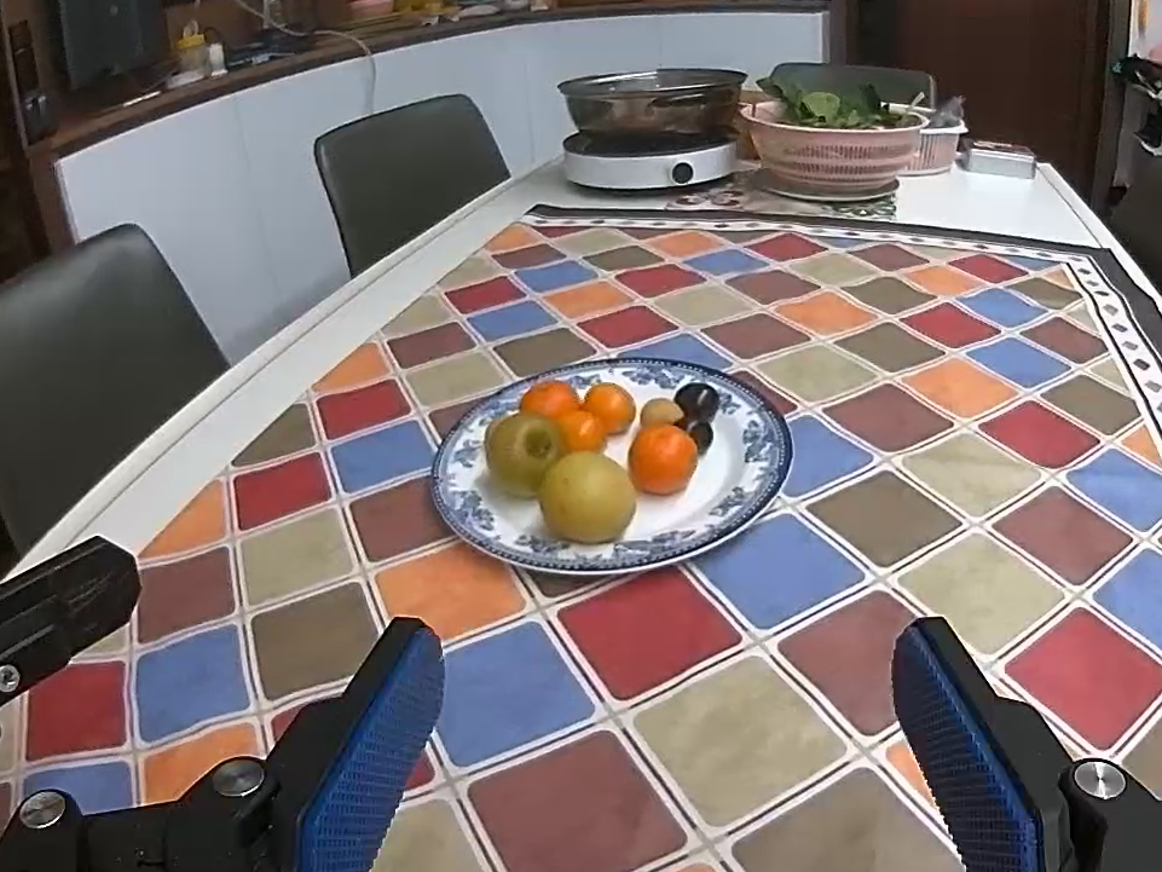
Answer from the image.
I need the actual distance from the woven basket at pixel (814, 160) to the blue-and-white plate at pixel (740, 477), not the on-screen one. Answer in cm. Tell me briefly. -> I'd say 57.3 centimeters.
camera to the steel pot distance pls
Answer in cm. Tell me briefly. -> It's about 88.4 centimeters away.
How wide is the tan round fruit at pixel (585, 494), for grasping purposes? Answer in cm. Tell me briefly. -> Around 5.1 centimeters across.
How much distance separates the camera from the blue-and-white plate? Answer in cm. Tell me briefly. -> Its depth is about 43.4 centimeters.
